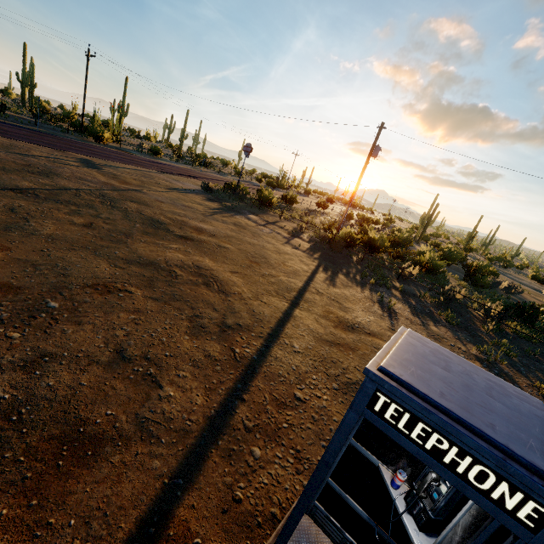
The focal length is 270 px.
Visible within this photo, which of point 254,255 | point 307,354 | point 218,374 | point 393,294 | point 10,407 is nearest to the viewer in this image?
point 10,407

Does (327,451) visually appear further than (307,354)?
No

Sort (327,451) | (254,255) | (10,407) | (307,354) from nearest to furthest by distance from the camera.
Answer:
(327,451) → (10,407) → (307,354) → (254,255)

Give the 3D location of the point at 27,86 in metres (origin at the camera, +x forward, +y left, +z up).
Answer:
(36.88, 33.13, 25.18)

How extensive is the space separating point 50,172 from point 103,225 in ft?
21.7

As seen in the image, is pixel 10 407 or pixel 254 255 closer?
pixel 10 407

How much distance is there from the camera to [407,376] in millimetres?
1583

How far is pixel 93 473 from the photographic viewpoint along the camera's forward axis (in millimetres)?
2977

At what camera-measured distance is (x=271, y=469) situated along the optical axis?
11.9ft

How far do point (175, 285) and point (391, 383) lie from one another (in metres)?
6.58

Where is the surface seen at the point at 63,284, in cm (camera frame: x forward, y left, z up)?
(578, 443, -26)

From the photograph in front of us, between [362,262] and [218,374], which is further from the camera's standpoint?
[362,262]

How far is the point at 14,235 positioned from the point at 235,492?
26.4 feet

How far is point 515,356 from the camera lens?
10664mm

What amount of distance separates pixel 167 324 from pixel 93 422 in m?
2.36

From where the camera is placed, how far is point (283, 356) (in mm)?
5922

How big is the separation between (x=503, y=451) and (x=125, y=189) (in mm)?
16499

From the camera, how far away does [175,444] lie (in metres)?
3.54

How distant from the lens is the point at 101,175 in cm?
1554

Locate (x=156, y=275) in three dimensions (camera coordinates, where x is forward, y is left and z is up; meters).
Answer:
(7.39, 3.13, -0.10)

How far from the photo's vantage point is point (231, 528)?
115 inches

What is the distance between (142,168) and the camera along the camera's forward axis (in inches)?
889

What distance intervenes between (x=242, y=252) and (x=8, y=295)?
763cm
